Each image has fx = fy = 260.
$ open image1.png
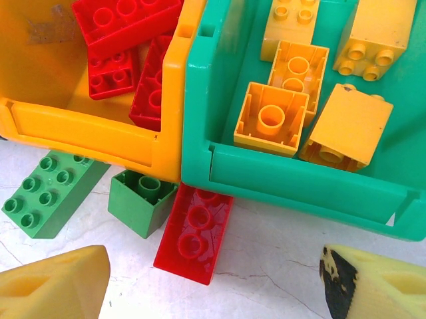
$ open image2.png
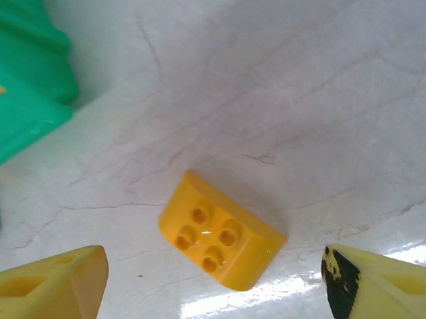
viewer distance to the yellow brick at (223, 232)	11.8 centimetres
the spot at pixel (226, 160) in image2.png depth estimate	13.7 centimetres
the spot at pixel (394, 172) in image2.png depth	11.1 centimetres
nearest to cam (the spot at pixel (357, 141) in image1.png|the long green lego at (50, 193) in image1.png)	The spot at pixel (357, 141) in image1.png
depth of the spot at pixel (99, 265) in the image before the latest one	8.7 centimetres
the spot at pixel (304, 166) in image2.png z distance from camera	12.4 centimetres
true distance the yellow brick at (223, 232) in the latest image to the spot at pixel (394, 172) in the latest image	7.9 centimetres
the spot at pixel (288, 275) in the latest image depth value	12.9 centimetres
